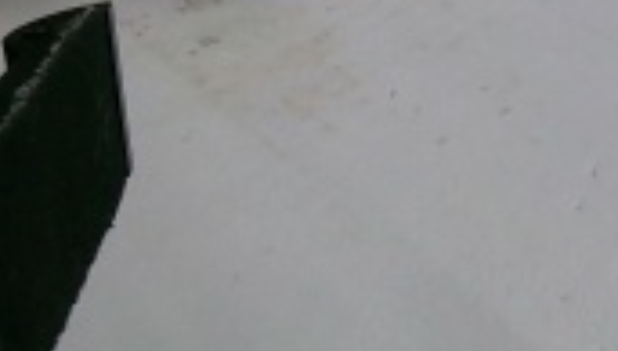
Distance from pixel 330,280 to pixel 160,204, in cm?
6.5 cm.
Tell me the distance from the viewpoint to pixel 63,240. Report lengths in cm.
9.2 cm.
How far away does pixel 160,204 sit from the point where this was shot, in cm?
26.9 cm.
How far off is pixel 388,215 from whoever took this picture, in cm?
26.7 cm.
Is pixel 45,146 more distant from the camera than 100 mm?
No.
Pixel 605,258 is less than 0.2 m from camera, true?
No.
